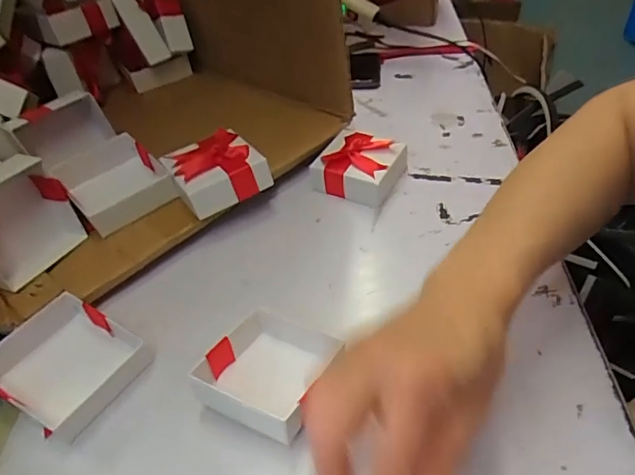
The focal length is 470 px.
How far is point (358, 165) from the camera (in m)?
0.44
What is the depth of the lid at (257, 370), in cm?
31.0
